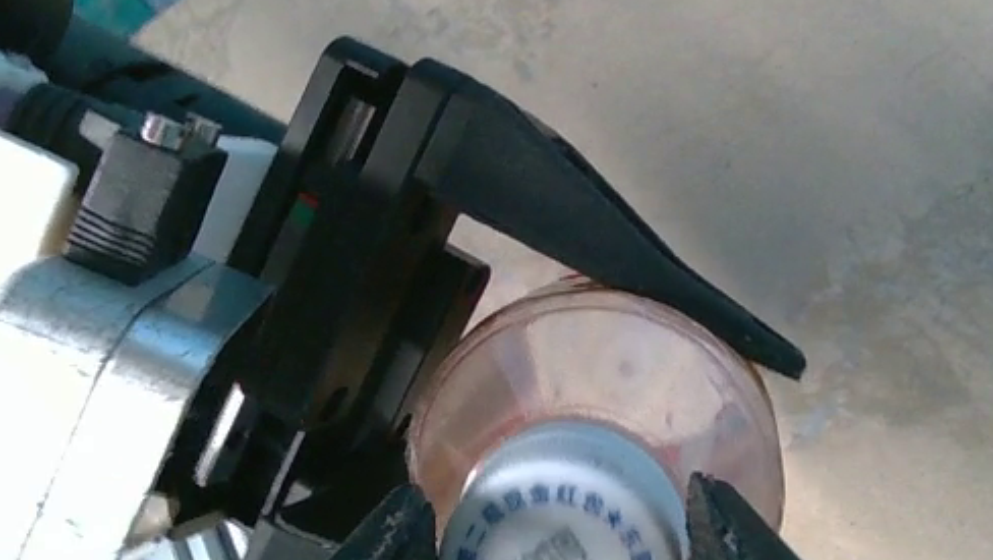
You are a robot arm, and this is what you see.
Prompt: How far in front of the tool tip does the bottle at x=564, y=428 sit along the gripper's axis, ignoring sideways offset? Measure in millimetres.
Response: 9

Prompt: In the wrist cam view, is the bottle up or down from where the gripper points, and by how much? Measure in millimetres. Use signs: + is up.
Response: 7

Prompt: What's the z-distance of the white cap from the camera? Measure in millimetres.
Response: 92

